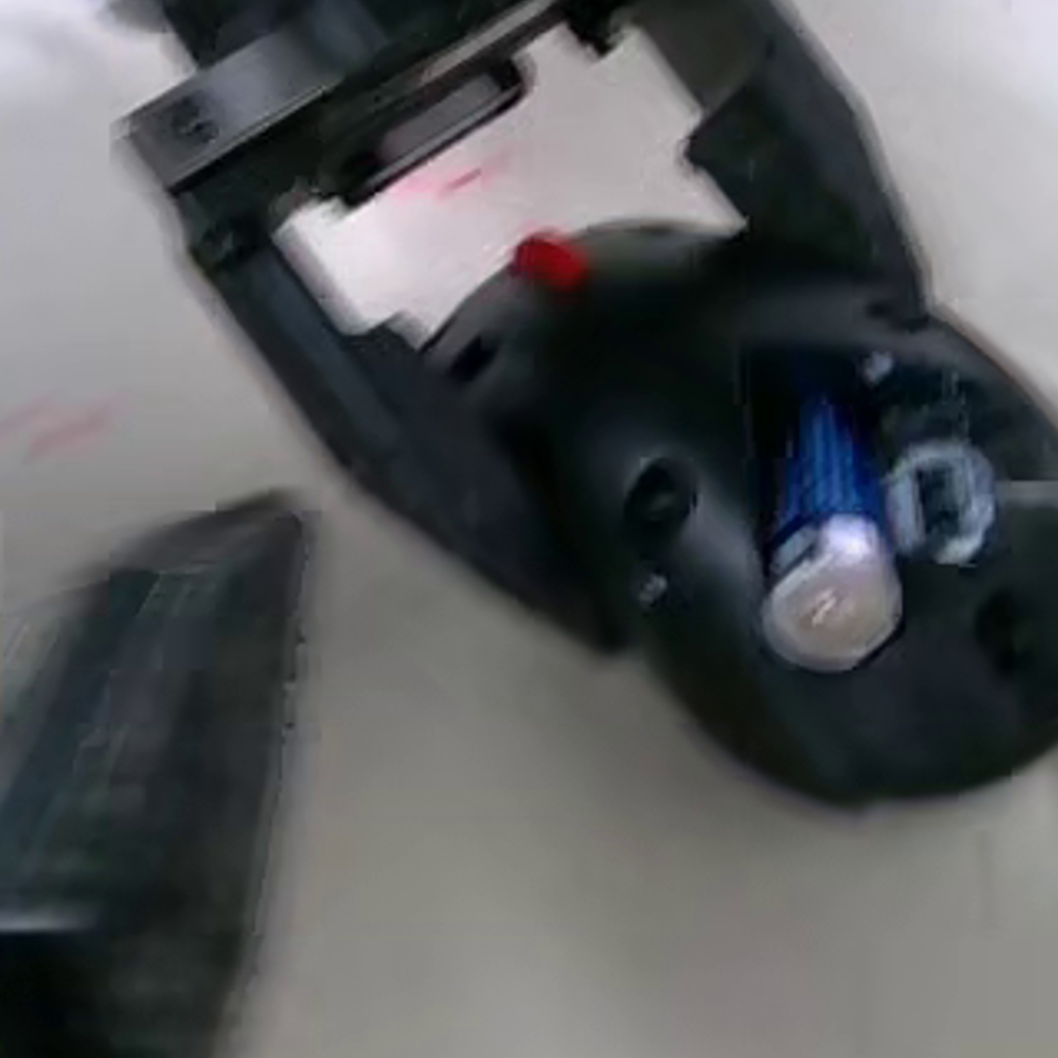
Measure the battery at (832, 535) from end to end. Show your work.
True size ≈ 3.4 cm
Endpoints: (832, 399), (832, 671)
Apparent size = 671 - 399 = 272 px
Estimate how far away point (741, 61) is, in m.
0.187
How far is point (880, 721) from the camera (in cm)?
14.8
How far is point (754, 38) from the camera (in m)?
0.183
